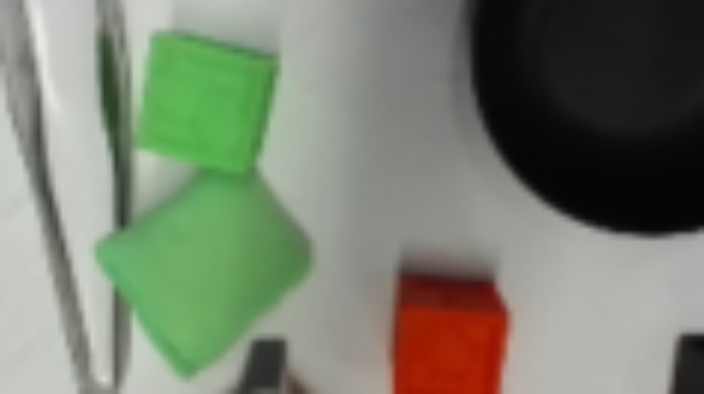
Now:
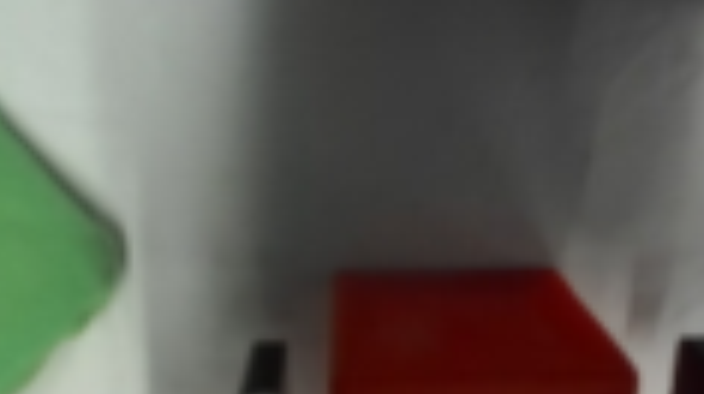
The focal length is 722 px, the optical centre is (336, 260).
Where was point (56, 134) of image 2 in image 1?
[291, 205]
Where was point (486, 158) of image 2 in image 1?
[464, 231]
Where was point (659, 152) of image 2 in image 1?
[536, 235]
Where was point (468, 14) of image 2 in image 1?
[461, 175]
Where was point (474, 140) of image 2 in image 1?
[460, 223]
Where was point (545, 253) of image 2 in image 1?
[487, 273]
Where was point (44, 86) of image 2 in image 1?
[290, 186]
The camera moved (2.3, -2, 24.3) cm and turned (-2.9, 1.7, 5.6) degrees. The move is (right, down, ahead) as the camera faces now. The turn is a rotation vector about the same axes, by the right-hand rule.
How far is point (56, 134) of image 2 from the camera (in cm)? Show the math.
Same point in image 1: (291, 205)
Lens distortion: small
Corrected for the turn = (291, 205) rotated by (2.9, -1.7, -5.6) degrees = (262, 174)
Parallax in x = 262 - 56 = 206 px
Pixels from centre = 262 - 336 = -74 px
Depth = (focal length * move right - pixels from centre * move ahead) / parallax = (722 * 2.3 - (-74) * 24.3) / 206 = (1660.6 - (-1798.2)) / 206 = 3458.8 / 206 = 16.8 cm
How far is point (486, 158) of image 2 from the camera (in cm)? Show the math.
Same point in image 1: (464, 231)
Lens distortion: small
Corrected for the turn = (464, 231) rotated by (2.9, -1.7, -5.6) degrees = (437, 183)
Parallax in x = 437 - 486 = -49 px
Pixels from centre = 437 - 336 = 101 px
Depth = (focal length * move right - pixels from centre * move ahead) / parallax = (722 * 2.3 - 101 * 24.3) / (-49) = (1660.6 - 2454.3) / (-49) = -793.7 / (-49) = 16.2 cm
